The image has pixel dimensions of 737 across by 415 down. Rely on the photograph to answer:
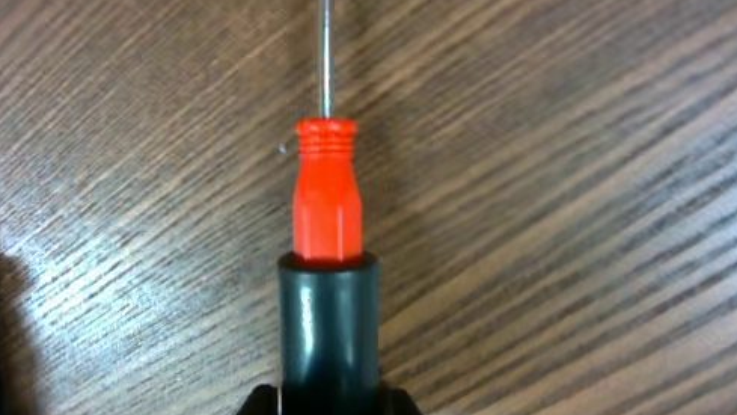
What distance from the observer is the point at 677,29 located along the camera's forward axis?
8.6 cm

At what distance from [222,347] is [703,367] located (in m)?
0.093

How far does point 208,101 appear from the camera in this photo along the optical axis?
0.093 m

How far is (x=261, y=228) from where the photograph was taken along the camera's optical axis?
0.096m

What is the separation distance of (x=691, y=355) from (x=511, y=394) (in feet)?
0.108

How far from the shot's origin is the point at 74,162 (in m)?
0.097

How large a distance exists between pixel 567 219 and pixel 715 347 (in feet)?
0.119

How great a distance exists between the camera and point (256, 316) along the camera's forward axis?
0.099m

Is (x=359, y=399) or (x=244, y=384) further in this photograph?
(x=244, y=384)

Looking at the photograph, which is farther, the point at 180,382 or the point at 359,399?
the point at 180,382

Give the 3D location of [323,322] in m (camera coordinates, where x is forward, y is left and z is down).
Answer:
(0.079, 0.007, 0.019)

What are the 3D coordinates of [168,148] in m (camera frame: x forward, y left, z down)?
(0.095, 0.040, -0.012)

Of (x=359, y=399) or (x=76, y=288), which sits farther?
(x=76, y=288)

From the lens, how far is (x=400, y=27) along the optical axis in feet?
0.290

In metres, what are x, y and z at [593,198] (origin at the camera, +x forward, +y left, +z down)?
(0.091, -0.040, -0.001)

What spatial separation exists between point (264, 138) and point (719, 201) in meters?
0.082

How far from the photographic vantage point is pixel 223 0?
90mm

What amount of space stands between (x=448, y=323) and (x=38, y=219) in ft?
0.292

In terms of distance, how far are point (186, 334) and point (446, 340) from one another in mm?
55

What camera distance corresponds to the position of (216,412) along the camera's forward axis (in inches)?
4.07

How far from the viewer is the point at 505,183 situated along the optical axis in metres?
0.091
